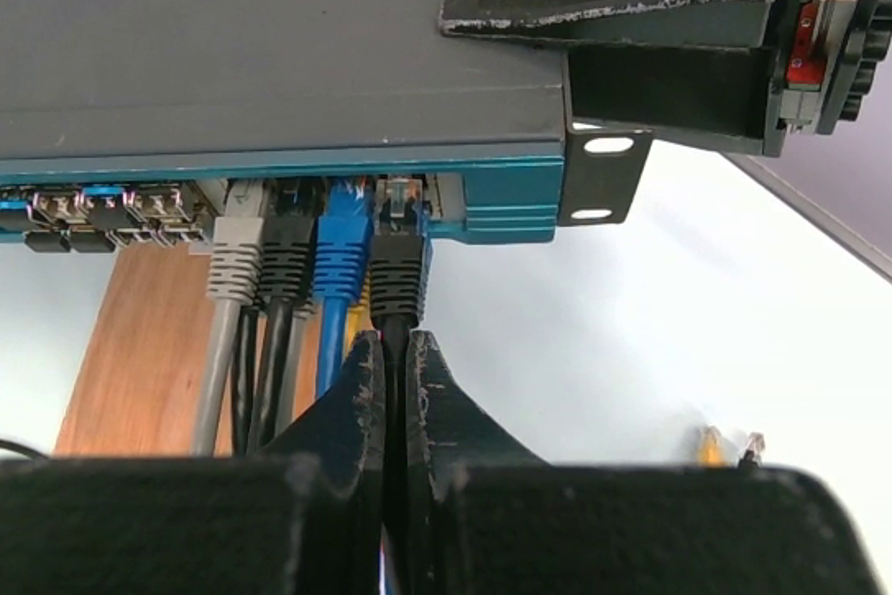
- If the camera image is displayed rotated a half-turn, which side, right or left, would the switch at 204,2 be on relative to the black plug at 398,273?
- Right
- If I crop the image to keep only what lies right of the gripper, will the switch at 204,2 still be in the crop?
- No
